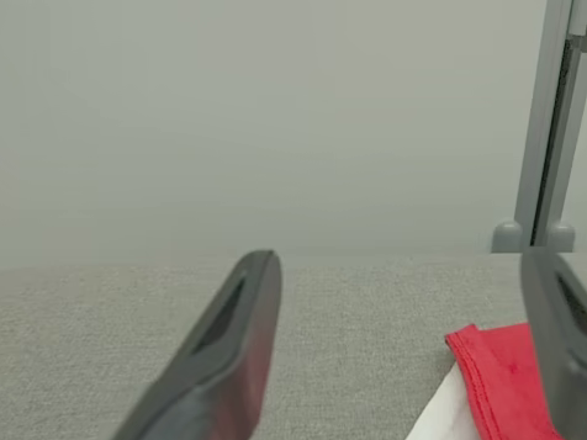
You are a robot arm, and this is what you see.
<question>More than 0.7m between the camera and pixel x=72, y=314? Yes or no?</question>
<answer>no</answer>
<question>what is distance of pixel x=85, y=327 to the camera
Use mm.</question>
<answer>about 401mm</answer>
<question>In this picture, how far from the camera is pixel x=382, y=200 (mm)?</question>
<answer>about 779mm</answer>
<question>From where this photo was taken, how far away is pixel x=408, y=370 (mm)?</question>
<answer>about 334mm</answer>
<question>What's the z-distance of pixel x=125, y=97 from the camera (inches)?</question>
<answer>about 29.1in</answer>
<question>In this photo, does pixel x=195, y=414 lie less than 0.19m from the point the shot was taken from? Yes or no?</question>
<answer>yes</answer>
